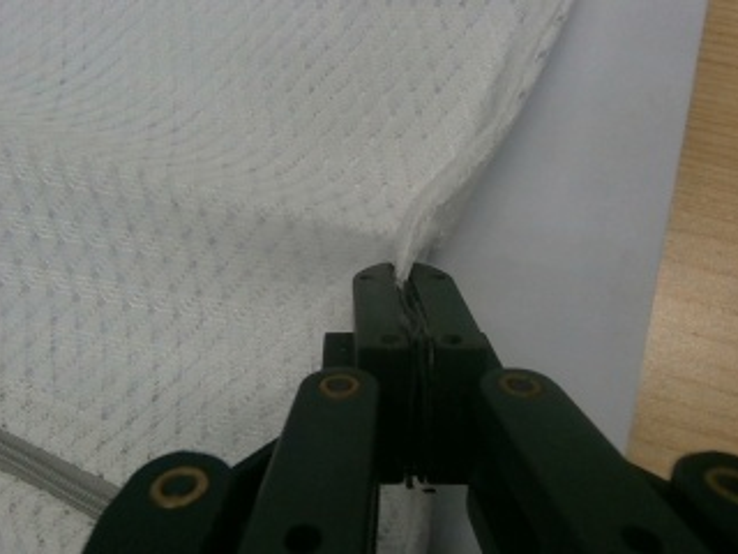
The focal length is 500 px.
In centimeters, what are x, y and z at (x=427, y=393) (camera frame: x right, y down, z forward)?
(0.9, 1.8, 7.9)

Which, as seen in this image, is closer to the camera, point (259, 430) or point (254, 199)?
point (259, 430)

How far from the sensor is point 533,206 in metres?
0.132

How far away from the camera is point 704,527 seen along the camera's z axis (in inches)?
2.07

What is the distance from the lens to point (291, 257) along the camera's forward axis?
121 mm

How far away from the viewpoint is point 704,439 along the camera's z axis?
0.123m

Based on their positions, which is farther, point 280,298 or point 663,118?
point 663,118

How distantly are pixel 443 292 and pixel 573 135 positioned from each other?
77 mm

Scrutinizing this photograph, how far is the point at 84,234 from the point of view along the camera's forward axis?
0.435 feet

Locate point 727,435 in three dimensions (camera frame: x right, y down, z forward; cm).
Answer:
(8.7, 3.8, 12.3)

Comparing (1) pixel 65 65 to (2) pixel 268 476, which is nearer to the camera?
(2) pixel 268 476

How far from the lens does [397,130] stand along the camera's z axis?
13.3cm

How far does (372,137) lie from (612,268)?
7.2 cm

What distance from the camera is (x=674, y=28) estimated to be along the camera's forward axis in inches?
5.74

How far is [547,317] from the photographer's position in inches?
5.14

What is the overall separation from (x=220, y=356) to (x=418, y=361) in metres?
0.054

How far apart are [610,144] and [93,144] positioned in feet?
0.484
